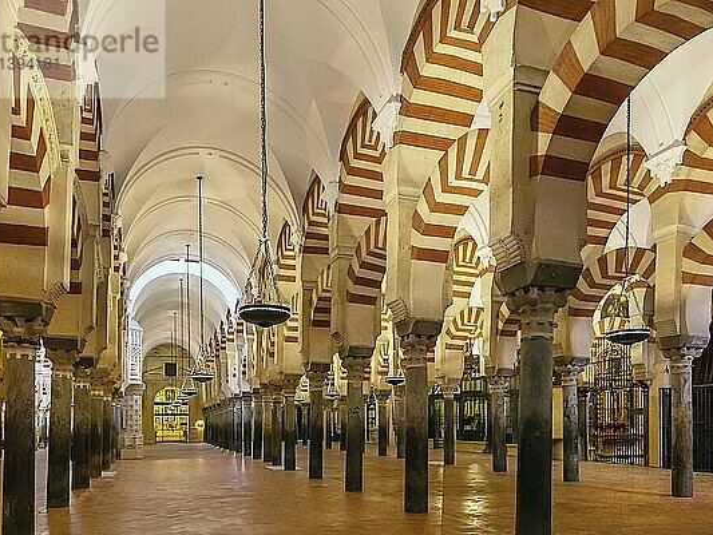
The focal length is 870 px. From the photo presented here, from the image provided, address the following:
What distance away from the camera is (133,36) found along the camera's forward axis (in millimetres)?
9501

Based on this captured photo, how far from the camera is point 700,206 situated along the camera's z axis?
8467 millimetres

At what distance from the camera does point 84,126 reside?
9.18 m

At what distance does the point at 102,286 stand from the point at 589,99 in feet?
26.8

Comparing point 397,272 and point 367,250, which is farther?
point 367,250

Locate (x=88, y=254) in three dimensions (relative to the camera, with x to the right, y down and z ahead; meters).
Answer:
(-2.89, -0.14, 9.44)

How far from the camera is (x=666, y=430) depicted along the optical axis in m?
13.3

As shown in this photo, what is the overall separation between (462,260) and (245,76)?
5272 millimetres

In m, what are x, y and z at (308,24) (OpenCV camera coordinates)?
(-0.51, -2.58, 9.29)

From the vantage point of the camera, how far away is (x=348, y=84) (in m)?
9.87

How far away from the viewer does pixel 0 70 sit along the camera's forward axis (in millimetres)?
4067

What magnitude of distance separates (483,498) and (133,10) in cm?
598

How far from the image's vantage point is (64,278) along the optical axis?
6.56 meters

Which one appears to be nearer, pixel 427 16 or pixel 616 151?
pixel 427 16

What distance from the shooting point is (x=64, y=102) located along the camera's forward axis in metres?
6.92

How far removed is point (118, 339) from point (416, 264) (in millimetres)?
8257

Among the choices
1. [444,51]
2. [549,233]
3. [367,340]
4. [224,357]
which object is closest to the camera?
[549,233]

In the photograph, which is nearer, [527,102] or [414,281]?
[527,102]

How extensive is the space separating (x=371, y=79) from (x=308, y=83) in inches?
80.5

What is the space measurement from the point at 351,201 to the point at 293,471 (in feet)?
16.2

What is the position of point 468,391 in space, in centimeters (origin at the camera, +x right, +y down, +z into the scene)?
(282, 311, 2188)

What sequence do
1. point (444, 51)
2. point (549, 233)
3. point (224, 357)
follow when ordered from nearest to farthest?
point (549, 233), point (444, 51), point (224, 357)
